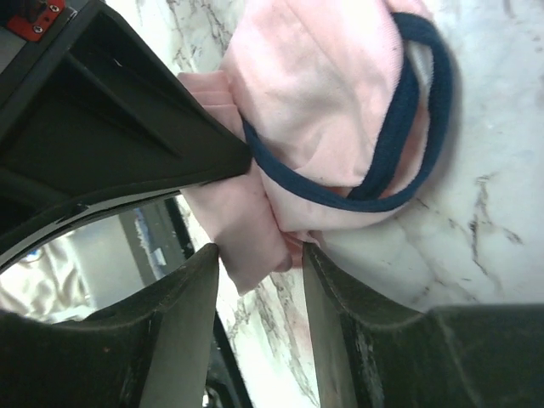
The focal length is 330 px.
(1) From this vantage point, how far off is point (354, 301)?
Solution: roughly 81 mm
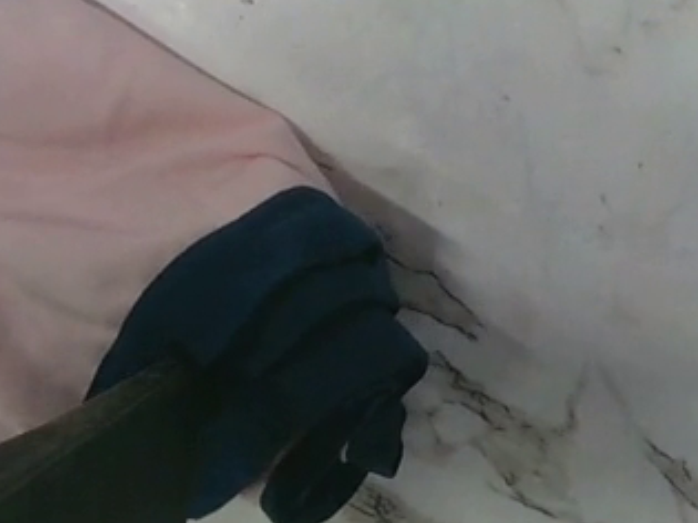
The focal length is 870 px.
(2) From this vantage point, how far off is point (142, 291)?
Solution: roughly 168 mm
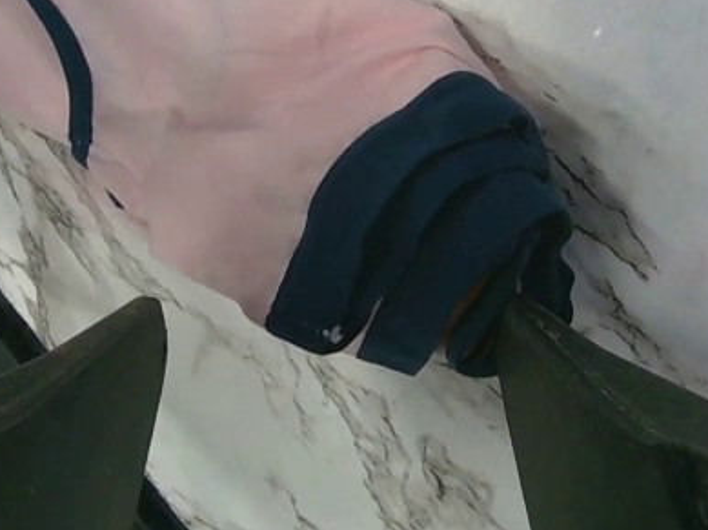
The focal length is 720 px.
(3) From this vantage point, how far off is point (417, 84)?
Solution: roughly 142 mm
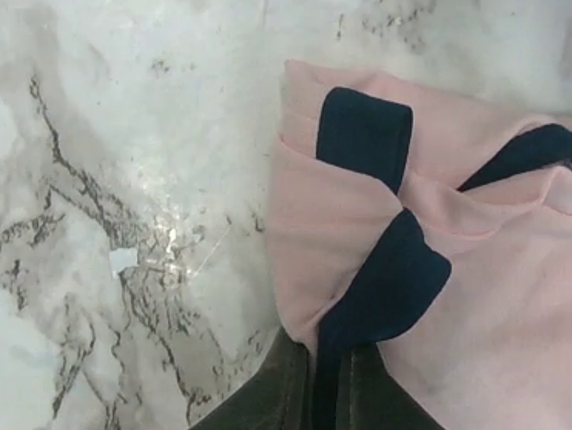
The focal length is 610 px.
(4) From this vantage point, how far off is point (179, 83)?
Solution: roughly 141 mm
